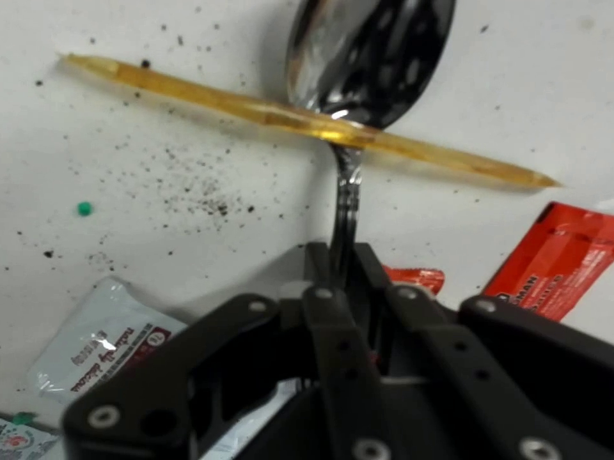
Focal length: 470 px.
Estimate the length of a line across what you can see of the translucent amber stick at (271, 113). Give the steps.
Real size ~ 16.5 cm
Opposite edges: (65, 60), (549, 186)
Size in the image = sqrt((549 - 65)**2 + (186 - 60)**2) = 500 px
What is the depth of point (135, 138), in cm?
14.2
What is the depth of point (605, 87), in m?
0.148
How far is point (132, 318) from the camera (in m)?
0.178
